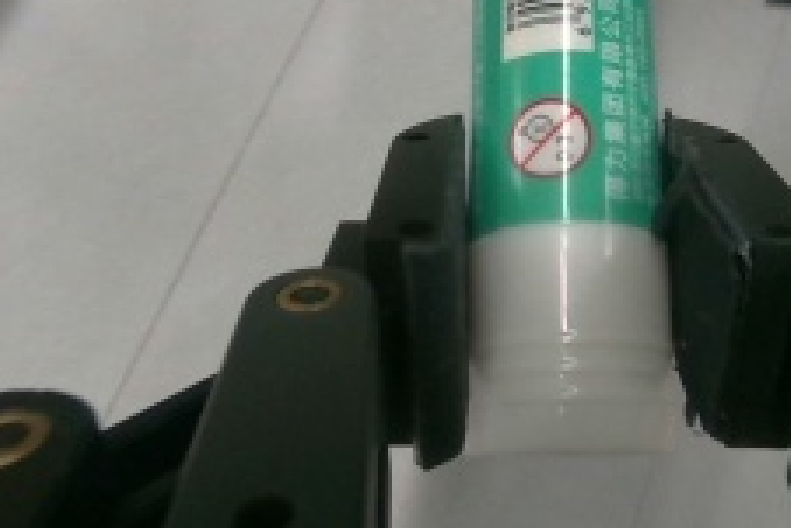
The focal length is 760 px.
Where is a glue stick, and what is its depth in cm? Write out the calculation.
Position in the image: (568, 305)
Endpoints: (474, 143), (656, 143)
Apparent size = 656 - 474 = 182 px
True size ≈ 2.0 cm
Distance from the camera = focal length · true size / apparent size = 760 · 2.0 / 182 = 8.4 cm
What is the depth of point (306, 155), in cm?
14.6
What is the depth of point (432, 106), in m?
0.151
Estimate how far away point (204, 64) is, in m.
0.149
